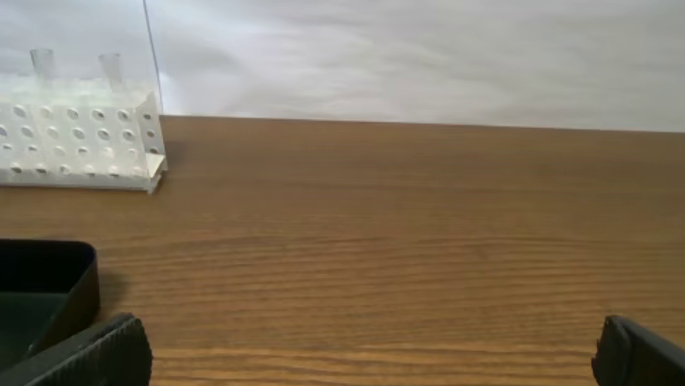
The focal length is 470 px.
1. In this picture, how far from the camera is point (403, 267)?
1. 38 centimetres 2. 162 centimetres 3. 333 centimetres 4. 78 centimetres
1.
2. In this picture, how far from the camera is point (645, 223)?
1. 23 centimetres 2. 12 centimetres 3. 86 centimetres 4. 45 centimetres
4.
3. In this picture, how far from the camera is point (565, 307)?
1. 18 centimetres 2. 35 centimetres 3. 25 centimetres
2.
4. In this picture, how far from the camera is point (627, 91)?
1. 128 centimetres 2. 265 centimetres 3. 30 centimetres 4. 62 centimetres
4.
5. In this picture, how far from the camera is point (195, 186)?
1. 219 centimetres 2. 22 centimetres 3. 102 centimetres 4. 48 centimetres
4.
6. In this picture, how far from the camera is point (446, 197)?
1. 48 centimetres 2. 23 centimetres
1.
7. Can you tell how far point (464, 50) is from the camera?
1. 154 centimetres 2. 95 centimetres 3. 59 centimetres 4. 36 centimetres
3.
